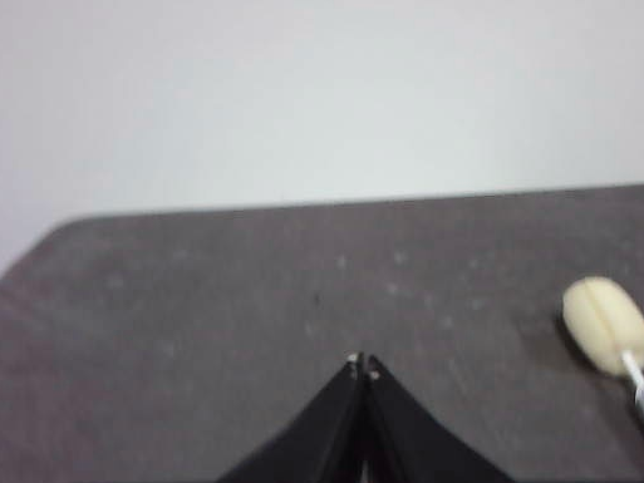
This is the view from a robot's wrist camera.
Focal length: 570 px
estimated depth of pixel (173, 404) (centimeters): 42.1
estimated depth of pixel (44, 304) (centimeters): 57.3
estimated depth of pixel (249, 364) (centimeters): 45.9
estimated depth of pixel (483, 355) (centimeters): 44.9
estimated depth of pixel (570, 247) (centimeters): 61.4
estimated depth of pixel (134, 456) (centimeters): 37.6
